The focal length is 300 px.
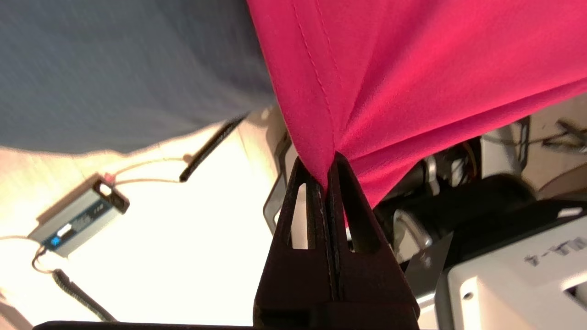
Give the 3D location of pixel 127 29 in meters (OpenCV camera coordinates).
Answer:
(-0.076, -0.064, 0.136)

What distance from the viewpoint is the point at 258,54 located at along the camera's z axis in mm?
163

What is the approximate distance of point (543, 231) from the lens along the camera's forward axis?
316mm

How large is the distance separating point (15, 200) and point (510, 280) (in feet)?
3.221

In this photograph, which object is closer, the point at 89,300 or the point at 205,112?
the point at 205,112

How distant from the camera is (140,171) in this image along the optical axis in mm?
752

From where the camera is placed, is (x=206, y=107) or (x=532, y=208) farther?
(x=532, y=208)

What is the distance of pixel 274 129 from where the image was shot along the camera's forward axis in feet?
2.507

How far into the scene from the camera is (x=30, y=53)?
0.448 feet

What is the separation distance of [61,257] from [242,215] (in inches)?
18.84

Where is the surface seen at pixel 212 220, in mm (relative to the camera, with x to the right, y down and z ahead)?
(-231, 148, 858)

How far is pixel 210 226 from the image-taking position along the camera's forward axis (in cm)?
86.7

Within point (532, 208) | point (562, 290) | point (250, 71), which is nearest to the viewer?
point (250, 71)

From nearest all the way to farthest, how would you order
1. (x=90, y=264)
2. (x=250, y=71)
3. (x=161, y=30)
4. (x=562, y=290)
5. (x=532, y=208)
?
(x=161, y=30)
(x=250, y=71)
(x=562, y=290)
(x=532, y=208)
(x=90, y=264)

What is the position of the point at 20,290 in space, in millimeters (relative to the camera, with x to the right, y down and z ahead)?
(-738, 332, 808)

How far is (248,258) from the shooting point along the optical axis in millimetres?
954

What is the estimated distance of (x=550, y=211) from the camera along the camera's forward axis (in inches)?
12.84

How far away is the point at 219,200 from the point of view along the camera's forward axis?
0.833 metres

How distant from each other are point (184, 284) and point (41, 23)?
3.138ft

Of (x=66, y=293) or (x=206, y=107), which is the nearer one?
(x=206, y=107)

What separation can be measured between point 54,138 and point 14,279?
89.7 centimetres

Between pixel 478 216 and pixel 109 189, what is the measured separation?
782 millimetres

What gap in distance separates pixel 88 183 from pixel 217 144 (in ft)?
1.091
